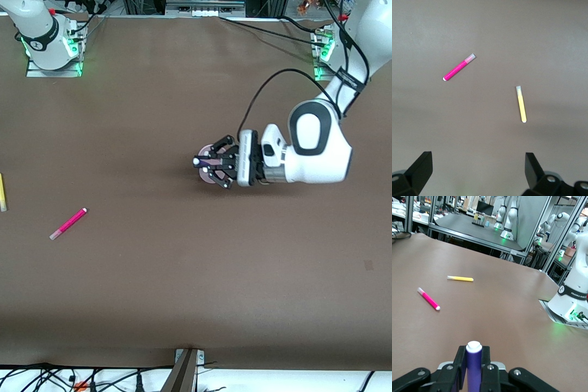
1. What distance is the dark purple pen located at (473,367) from the camera at? Answer in cm. Format: JSON
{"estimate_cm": 14.6}
2. Report the depth value at pixel (494,323). Answer in cm. Format: JSON
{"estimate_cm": 57.4}
3. I'm wondering how far pixel (418,291) is from the dark purple pen located at (473,367). Answer in cm. Format: JSON
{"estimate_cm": 50.8}
4. Which has the larger distance to the camera, pixel (401,287) or pixel (460,386)? Format: JSON
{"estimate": "pixel (401,287)"}
